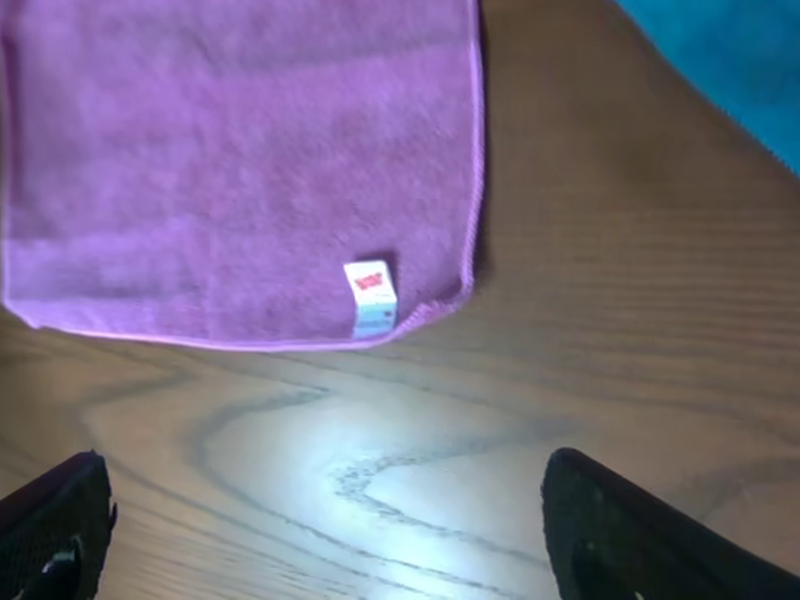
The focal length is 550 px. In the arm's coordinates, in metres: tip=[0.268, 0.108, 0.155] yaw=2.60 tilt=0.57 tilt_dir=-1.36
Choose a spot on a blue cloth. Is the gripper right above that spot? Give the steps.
Blue cloth: at (763, 45)
Where the gripper would land: (469, 361)
Offset right in the image ≈ 0.104 m
Offset up in the image ≈ 0.122 m
Image right, in the arm's axes = (cos(yaw), sin(yaw)) = (cos(2.60), sin(2.60)) = (-0.857, 0.516)
Image up, in the arm's axes = (-sin(yaw), cos(yaw)) = (-0.516, -0.857)
Move = offset right · image right + offset up · image up = 0.104 · (-0.857, 0.516) + 0.122 · (-0.516, -0.857) = (-0.152, -0.051) m
New position = tip + move = (0.268, 0.108) + (-0.152, -0.051) = (0.116, 0.057) m
Distance to move = √((-0.152)² + (-0.051)²) = 0.160 m
Lined up (within 0.02 m)? 0.160 ≥ 0.02, so no
